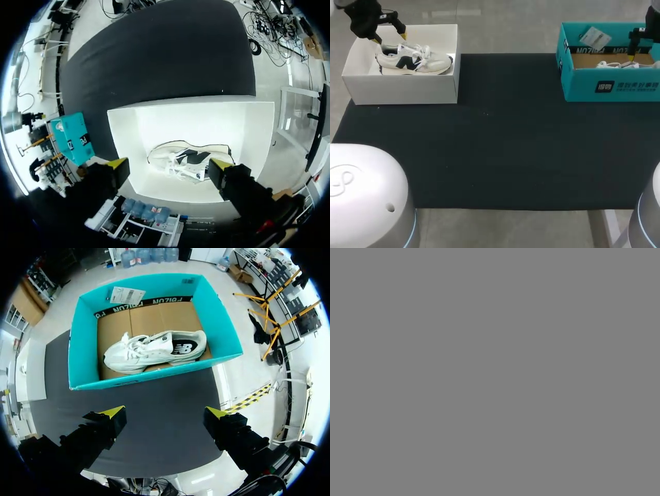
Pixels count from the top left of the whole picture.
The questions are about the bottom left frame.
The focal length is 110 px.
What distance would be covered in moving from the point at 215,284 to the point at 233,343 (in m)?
2.019

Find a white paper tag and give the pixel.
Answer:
[127, 295]

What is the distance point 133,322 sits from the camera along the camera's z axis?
1.172ft

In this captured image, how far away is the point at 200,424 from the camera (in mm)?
327

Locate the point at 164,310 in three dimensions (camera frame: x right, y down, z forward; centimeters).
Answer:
(-0.6, -22.4, 36.9)

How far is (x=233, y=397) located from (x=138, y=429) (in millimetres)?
1246

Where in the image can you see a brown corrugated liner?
(155, 314)

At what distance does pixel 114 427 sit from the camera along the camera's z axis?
77 mm

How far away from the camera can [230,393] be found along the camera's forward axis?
1.135m

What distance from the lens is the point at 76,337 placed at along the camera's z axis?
0.680 feet

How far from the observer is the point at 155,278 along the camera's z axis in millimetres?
242

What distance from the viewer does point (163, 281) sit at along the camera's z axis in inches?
10.18

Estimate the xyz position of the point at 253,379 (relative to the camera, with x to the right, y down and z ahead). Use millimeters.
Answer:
(1244, 143, 1179)

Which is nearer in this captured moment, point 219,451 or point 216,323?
point 216,323

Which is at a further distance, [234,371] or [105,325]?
[234,371]

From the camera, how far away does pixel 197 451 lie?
1.021 ft

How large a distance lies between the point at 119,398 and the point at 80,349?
0.194m

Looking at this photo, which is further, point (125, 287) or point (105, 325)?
point (105, 325)

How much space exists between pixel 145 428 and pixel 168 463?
0.583 feet
